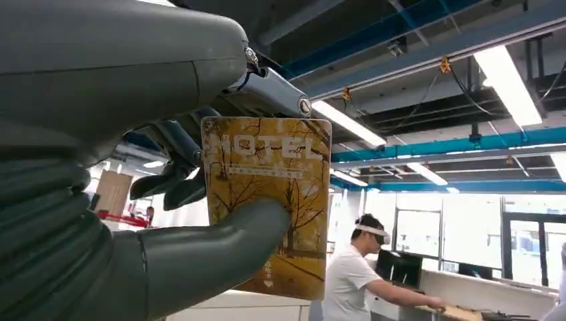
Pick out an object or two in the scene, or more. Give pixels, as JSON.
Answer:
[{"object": "yellow card", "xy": [266, 186]}]

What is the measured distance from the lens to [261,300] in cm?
36.6
